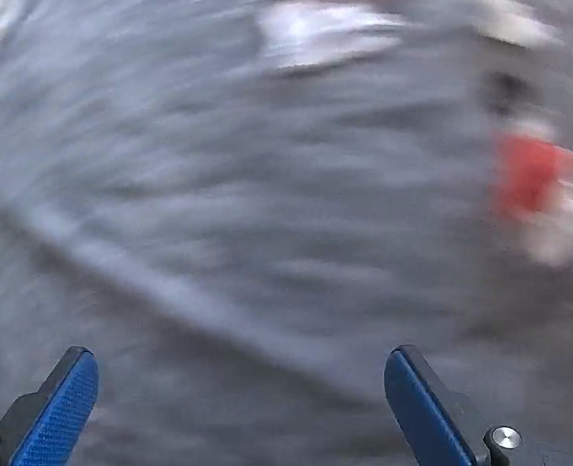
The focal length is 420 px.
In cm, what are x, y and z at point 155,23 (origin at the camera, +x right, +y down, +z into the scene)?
(-12.4, -20.8, 35.7)

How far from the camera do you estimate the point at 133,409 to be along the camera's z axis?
247 millimetres

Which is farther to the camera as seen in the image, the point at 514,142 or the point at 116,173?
the point at 116,173

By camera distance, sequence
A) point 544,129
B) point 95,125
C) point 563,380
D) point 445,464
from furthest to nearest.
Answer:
point 95,125, point 544,129, point 563,380, point 445,464

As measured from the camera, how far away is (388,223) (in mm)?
261

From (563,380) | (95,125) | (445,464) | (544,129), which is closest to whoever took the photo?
(445,464)

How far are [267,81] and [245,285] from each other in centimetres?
16.0

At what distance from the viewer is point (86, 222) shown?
296 mm

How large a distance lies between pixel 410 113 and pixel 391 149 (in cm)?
3.4

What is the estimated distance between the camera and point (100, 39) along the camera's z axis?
1.199 feet

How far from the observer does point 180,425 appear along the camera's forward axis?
0.240 meters

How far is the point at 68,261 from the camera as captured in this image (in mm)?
288

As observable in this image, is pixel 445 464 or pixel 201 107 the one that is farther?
pixel 201 107

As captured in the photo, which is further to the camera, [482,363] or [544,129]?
[544,129]

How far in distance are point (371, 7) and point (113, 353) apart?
34.6cm

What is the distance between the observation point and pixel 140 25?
36.0 cm

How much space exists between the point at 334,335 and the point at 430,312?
61 mm

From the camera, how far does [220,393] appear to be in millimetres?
243

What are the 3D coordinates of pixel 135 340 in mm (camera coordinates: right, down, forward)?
(-102, 74, 262)

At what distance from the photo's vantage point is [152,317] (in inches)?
10.44

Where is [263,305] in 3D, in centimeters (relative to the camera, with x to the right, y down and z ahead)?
(-1.4, 4.5, 25.7)

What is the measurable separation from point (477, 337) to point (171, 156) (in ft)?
0.815

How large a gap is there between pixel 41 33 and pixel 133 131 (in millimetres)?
240
